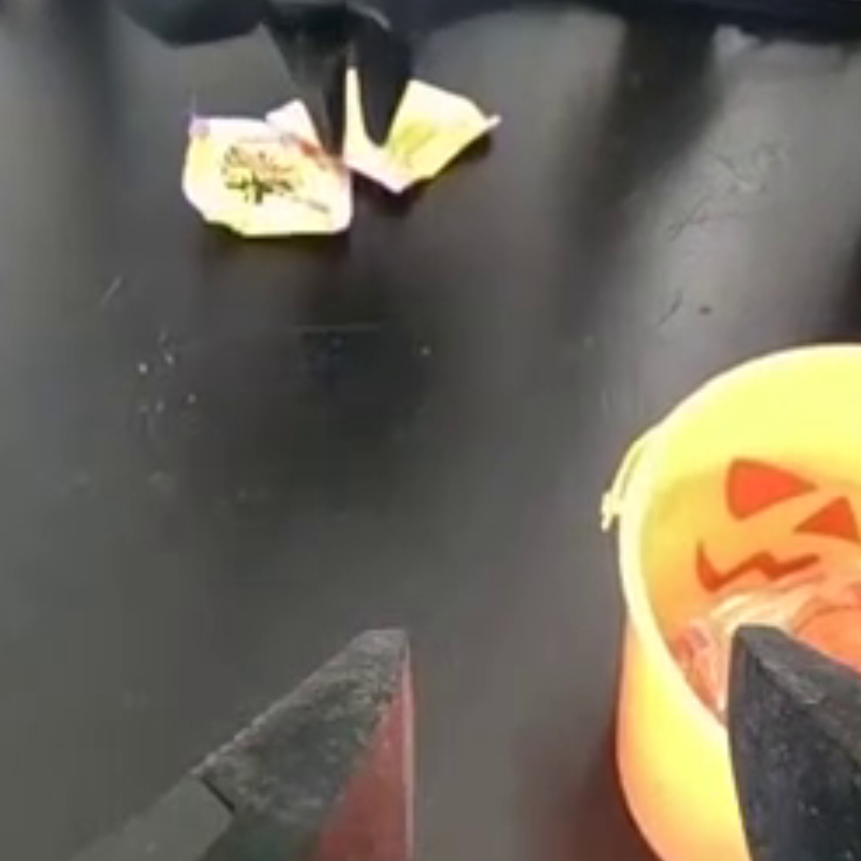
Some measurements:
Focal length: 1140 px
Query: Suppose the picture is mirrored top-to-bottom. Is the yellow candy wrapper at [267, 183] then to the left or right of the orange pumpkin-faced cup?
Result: left
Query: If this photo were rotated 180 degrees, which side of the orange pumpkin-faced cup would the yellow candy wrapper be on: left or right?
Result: right
